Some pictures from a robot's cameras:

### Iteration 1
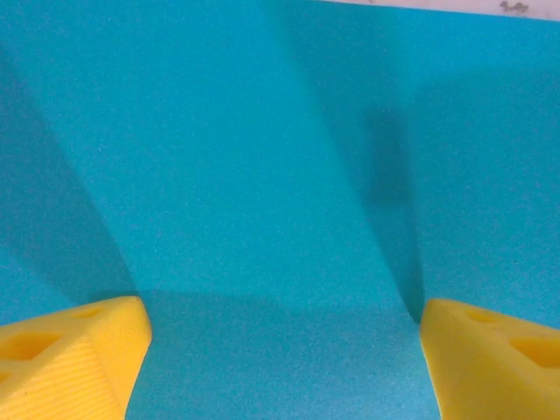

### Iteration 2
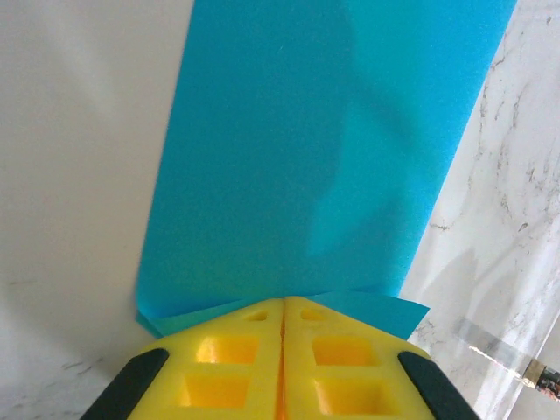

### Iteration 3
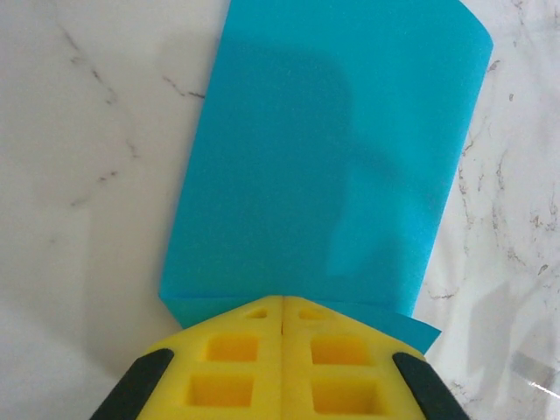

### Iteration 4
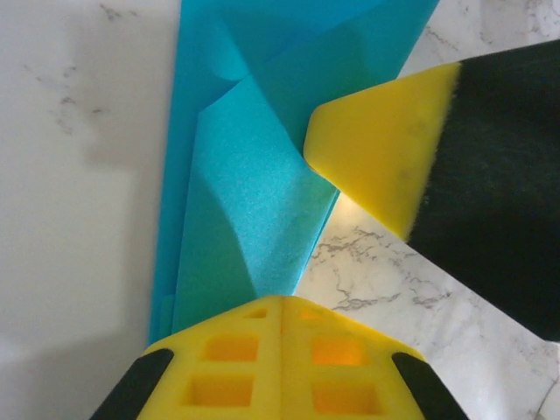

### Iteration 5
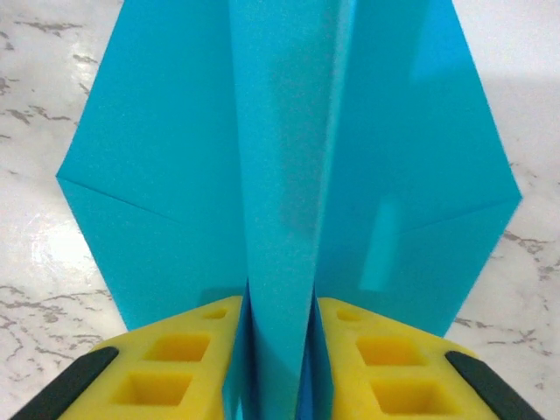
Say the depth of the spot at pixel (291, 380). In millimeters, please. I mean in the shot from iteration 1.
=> Estimated at 95 mm.
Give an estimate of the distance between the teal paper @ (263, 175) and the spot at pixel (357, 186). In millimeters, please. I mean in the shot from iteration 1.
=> Close to 24 mm.
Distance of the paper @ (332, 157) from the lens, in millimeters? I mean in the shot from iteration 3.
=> Somewhere near 96 mm.
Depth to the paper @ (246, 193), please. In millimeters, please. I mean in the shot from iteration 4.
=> 85 mm or so.
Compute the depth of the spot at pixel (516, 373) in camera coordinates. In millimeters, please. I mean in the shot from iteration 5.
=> The spot at pixel (516, 373) sits about 99 mm away.
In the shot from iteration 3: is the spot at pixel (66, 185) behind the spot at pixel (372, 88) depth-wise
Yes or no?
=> No.
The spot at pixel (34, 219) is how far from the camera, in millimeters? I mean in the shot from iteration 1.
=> Somewhere near 87 mm.
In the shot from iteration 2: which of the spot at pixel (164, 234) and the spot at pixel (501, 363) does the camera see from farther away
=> The spot at pixel (501, 363) is the farther one.
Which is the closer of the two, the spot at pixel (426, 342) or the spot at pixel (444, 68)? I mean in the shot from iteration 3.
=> The spot at pixel (444, 68) is closest.
